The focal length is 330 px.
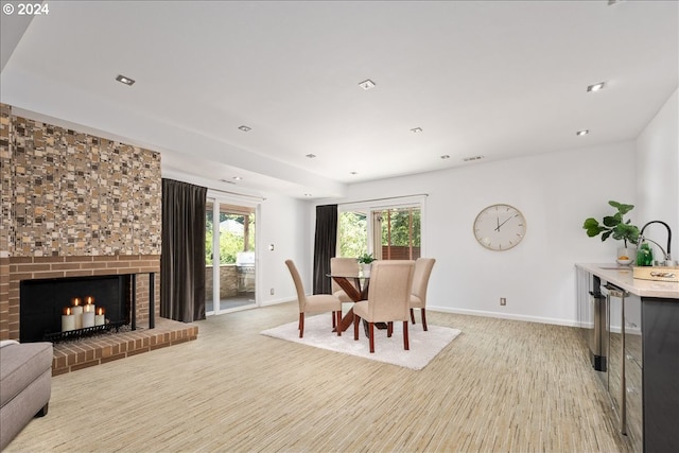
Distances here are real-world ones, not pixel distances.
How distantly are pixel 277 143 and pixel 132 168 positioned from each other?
1.71 m

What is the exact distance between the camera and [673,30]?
212 centimetres

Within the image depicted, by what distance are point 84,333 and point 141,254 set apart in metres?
0.96

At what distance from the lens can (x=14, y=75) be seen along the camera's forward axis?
2615 mm

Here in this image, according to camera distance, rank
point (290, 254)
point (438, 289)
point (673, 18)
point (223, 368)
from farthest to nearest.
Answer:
point (290, 254)
point (438, 289)
point (223, 368)
point (673, 18)

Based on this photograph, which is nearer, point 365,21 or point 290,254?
point 365,21

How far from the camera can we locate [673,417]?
1557mm

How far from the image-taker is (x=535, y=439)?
1.94 m

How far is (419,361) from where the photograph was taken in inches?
126

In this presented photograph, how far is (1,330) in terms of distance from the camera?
2.71m

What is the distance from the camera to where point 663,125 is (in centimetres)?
325

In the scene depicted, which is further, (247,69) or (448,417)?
(247,69)

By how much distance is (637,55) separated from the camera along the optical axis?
2.41 m

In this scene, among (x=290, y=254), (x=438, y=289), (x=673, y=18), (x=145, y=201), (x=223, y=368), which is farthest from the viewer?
(x=290, y=254)

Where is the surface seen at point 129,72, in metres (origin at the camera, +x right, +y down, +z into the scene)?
(-1.65, -1.21, 2.62)

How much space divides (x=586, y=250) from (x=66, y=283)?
20.9 ft

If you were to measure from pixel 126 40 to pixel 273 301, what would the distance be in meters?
5.18

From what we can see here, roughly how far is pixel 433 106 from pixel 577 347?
120 inches

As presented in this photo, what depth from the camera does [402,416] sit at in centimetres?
221

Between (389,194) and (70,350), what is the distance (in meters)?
5.20

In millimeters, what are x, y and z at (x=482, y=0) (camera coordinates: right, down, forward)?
(798, -1264, 1859)

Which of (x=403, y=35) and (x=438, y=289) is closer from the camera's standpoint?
(x=403, y=35)

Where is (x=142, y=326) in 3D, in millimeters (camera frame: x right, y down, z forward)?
(-2341, 1186, 3955)
